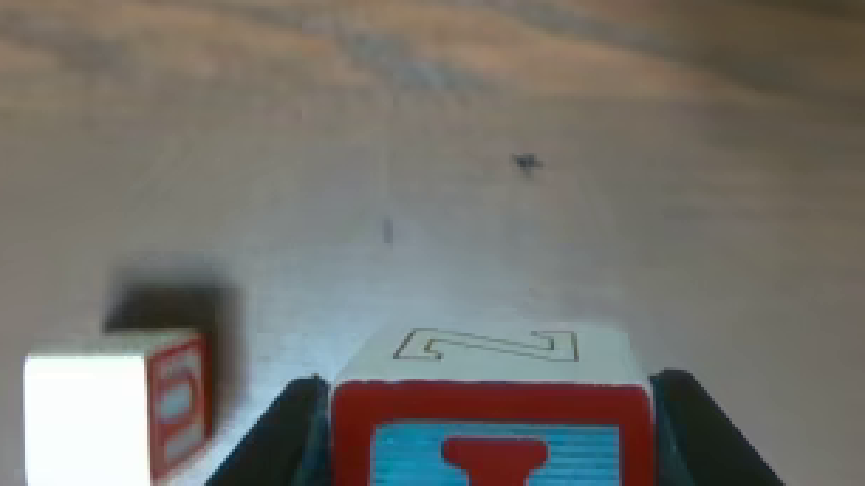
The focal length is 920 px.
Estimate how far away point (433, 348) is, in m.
0.09
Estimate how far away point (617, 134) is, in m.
0.22
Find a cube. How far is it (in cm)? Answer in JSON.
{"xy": [117, 388], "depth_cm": 20.3}
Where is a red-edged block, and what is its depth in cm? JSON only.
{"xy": [493, 416], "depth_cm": 8.0}
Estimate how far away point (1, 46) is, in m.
0.25
